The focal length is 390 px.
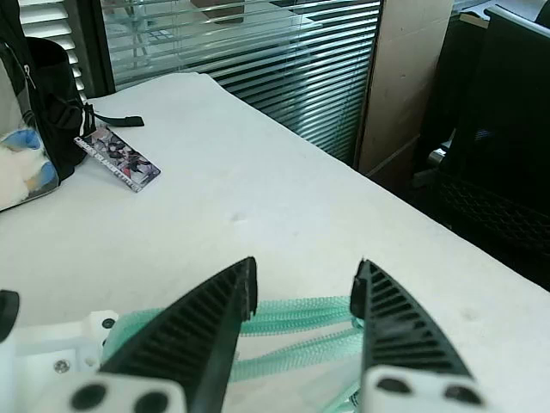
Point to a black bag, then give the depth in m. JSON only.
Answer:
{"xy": [43, 95], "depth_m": 0.416}

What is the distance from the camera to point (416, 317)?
0.099 metres

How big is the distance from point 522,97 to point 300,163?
13.29 inches

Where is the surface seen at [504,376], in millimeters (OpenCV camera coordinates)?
(202, 155, 355)

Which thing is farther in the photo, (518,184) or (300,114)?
(300,114)

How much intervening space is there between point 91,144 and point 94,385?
1.509 ft

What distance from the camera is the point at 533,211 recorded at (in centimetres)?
63.6

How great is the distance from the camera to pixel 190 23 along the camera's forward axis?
0.686m

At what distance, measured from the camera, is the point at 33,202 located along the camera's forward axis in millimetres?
443

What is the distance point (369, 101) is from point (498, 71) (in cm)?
45.8

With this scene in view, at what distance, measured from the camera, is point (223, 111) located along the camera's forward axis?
628 millimetres

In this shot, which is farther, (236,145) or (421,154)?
(421,154)

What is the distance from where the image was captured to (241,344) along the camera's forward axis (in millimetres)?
349

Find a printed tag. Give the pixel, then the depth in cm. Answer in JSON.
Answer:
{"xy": [117, 156], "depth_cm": 48.2}

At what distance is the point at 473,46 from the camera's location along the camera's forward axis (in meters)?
1.202

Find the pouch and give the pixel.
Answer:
(291, 314)

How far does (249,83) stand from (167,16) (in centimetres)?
22.4

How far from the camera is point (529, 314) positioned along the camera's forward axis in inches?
15.98

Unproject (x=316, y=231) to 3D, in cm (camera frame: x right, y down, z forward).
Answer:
(3.9, 2.9, 46.3)

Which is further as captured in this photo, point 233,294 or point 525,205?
point 525,205
